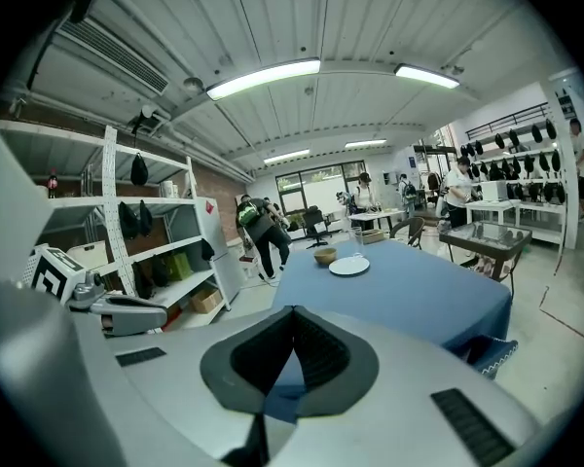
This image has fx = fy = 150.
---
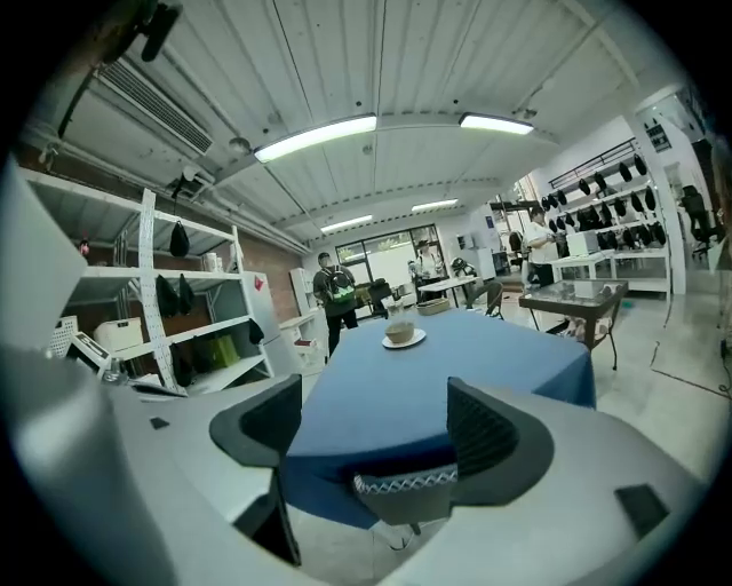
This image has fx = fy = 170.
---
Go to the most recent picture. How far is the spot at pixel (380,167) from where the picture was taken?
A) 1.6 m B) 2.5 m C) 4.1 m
B)

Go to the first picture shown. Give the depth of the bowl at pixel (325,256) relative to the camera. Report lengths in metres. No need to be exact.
0.6 m

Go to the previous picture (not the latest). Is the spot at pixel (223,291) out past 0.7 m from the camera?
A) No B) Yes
B)

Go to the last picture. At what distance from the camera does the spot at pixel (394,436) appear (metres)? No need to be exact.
0.2 m

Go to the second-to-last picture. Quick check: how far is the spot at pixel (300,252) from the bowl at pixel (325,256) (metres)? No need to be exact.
0.3 m

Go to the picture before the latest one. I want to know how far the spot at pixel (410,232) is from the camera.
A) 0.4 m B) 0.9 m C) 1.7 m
C)

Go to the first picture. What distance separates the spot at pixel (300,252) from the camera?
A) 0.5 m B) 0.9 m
B)

